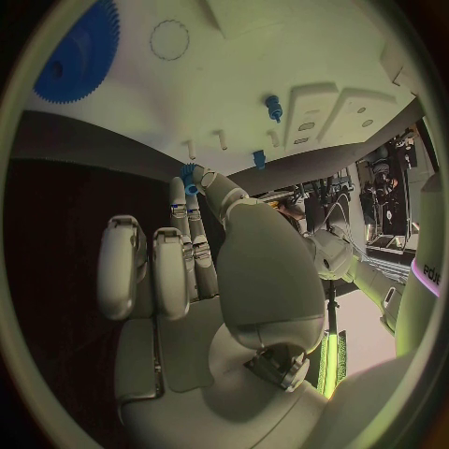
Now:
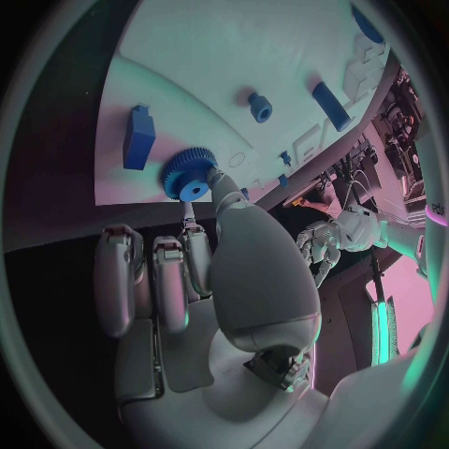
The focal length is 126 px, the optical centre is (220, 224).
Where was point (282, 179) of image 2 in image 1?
[259, 155]
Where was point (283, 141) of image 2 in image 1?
[278, 65]
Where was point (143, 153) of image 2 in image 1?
moved
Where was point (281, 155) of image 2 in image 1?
[267, 100]
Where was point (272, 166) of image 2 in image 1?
[248, 118]
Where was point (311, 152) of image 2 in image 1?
[309, 133]
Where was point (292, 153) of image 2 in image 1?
[284, 114]
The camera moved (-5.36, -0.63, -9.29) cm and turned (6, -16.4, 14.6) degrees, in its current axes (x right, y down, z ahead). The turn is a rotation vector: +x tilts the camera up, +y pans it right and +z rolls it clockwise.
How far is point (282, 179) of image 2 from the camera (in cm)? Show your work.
Same point in image 1: (259, 155)
Lens distortion: too large to triangulate
Depth ≈ 27.5 cm
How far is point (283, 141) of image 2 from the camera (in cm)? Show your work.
Same point in image 1: (278, 65)
Lens distortion: too large to triangulate
Depth ≈ 15.2 cm
